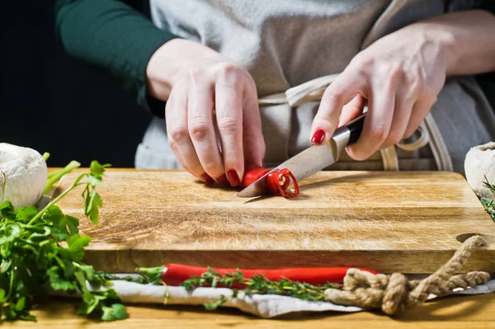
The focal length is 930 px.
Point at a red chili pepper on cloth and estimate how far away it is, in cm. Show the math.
Position in the image: (270, 274)
Opposite edges: (138, 270), (375, 272)
Size in the image = √((375 - 138)² + (272 - 270)²) = 237 px
True size ≈ 16.9 cm
Distance = focal length × true size / size in the image = 930 × 16.9 / 237 = 66.3 cm
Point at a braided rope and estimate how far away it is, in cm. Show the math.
Position in the image: (406, 289)
Opposite edges: (328, 300), (488, 274)
Size in the image = √((488 - 328)² + (300 - 274)²) = 162 px
True size ≈ 11.1 cm
Distance = focal length × true size / size in the image = 930 × 11.1 / 162 = 63.7 cm
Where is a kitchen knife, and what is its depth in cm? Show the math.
Position in the image: (312, 157)
Opposite edges: (241, 197), (363, 123)
Size in the image = √((363 - 241)² + (197 - 123)²) = 143 px
True size ≈ 13.2 cm
Distance = focal length × true size / size in the image = 930 × 13.2 / 143 = 85.8 cm
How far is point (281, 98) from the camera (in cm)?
94.6
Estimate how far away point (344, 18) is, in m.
0.927
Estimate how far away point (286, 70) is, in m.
0.961
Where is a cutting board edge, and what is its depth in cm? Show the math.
Position in the image: (289, 259)
Opposite edges: (87, 259), (493, 262)
Size in the image = √((493 - 87)² + (262 - 259)²) = 406 px
True size ≈ 29.7 cm
Distance = focal length × true size / size in the image = 930 × 29.7 / 406 = 68.0 cm
